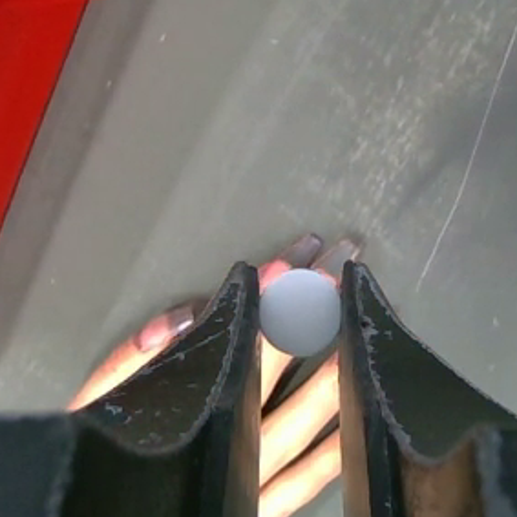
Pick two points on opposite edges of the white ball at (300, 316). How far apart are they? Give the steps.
Real size: about 1.7 cm
Endpoints: (300, 269), (300, 355)
Size in the image = 355 - 269 = 86 px
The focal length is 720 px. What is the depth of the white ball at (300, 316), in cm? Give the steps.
Distance = focal length * real size / size in the image = 720 * 1.7 / 86 = 14.2 cm
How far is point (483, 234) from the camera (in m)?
0.21
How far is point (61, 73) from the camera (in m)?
0.25
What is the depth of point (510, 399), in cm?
22.0
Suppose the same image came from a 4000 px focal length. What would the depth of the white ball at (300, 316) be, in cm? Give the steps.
Distance = focal length * real size / size in the image = 4000 * 1.7 / 86 = 79.1 cm
